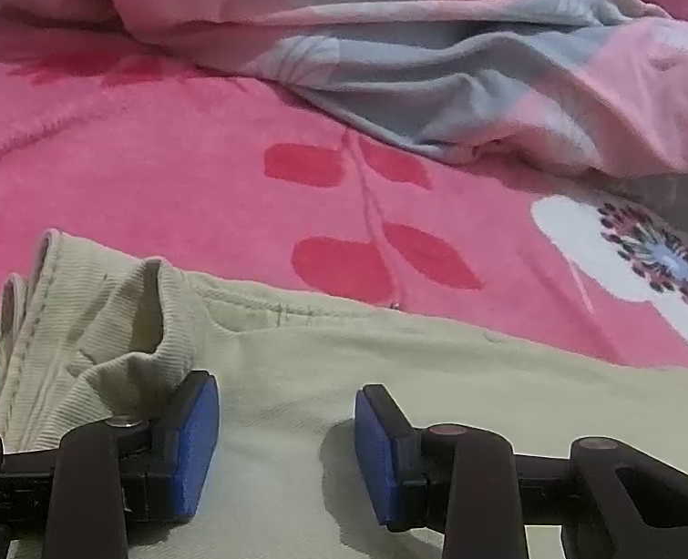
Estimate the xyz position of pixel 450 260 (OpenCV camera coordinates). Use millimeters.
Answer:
(51, -9, 326)

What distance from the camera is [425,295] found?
28.7 centimetres

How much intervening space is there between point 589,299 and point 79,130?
0.272 metres

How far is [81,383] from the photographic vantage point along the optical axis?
133mm

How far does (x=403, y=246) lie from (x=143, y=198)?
0.122 meters

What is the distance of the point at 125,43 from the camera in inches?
14.20

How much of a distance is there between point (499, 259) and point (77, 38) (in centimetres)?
26.1

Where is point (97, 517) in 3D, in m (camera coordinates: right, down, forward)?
(-0.029, 0.029, 0.074)

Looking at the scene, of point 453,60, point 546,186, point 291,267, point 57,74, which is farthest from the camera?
point 546,186

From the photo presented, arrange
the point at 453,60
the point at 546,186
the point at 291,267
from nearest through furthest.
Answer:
the point at 291,267, the point at 453,60, the point at 546,186

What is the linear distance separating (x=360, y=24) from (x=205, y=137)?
13.6 cm

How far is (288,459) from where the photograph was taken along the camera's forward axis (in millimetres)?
140

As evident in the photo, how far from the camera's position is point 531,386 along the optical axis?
0.194m

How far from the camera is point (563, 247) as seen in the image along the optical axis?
397mm

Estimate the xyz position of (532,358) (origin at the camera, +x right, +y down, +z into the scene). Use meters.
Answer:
(0.057, 0.024, 0.201)

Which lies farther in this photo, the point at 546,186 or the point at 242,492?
the point at 546,186

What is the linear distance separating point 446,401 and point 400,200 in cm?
19.4

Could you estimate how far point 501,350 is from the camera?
0.642ft

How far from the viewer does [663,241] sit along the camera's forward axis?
484 mm

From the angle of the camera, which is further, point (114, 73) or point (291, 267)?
point (114, 73)

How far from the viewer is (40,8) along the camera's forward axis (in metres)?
0.333

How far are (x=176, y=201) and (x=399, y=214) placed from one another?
123 millimetres

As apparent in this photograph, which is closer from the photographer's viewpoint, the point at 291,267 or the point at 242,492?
the point at 242,492
